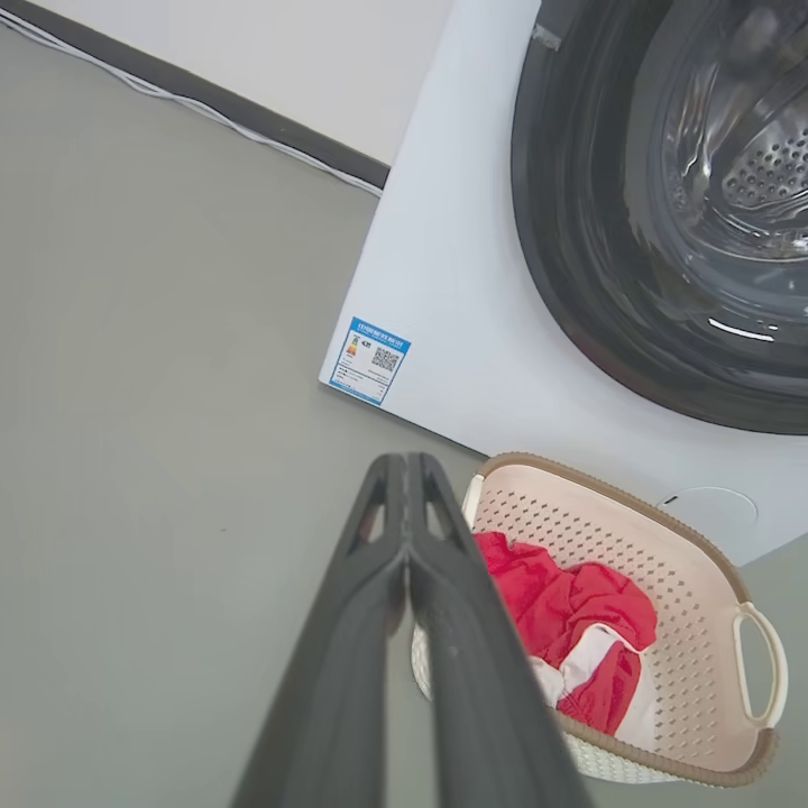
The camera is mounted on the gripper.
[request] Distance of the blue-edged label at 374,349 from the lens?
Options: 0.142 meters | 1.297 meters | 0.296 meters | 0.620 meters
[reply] 0.620 meters
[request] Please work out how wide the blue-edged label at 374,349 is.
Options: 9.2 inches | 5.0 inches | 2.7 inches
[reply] 2.7 inches
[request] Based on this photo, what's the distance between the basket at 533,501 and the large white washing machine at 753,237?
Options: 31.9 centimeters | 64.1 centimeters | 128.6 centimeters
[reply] 31.9 centimeters
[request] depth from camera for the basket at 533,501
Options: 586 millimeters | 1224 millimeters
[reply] 586 millimeters
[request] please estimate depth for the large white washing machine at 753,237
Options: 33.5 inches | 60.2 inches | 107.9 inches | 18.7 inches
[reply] 18.7 inches
